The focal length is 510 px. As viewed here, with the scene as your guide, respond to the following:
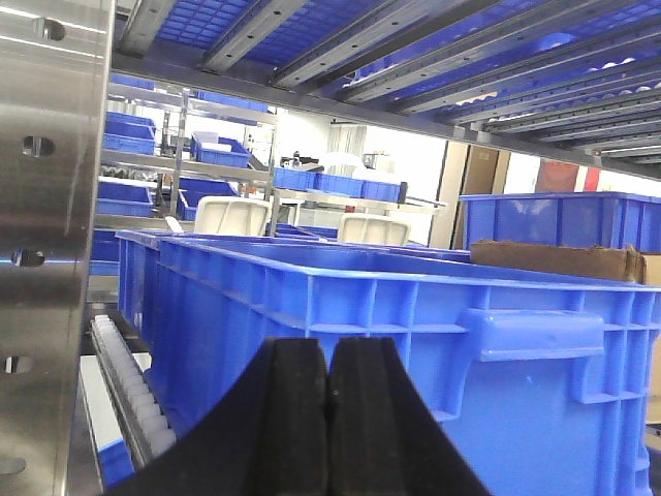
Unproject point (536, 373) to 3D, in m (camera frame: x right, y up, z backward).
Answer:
(0.145, -0.097, -0.337)

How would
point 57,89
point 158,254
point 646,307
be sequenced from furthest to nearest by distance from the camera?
point 158,254, point 646,307, point 57,89

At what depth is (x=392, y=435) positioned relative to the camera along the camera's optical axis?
3.09 inches

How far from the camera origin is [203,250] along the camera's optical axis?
0.412m

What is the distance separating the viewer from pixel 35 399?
22.9cm

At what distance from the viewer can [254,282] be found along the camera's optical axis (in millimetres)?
310

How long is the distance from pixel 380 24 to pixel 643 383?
22.54 inches

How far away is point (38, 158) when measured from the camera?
0.699ft

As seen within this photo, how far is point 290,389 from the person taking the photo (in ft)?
0.300

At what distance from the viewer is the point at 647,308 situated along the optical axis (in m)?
0.380

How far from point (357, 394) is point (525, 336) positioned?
24.3 cm

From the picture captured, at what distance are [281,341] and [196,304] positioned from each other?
339mm

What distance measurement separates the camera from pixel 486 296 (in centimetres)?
30.0

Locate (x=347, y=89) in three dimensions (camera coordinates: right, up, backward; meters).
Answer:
(0.060, 0.263, -0.977)

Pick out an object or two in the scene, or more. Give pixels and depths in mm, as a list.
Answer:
- large blue bin (434, 321): 289 mm

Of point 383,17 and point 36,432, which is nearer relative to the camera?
point 36,432

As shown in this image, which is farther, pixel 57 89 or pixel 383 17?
pixel 383 17

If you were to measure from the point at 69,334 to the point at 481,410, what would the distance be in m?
0.239
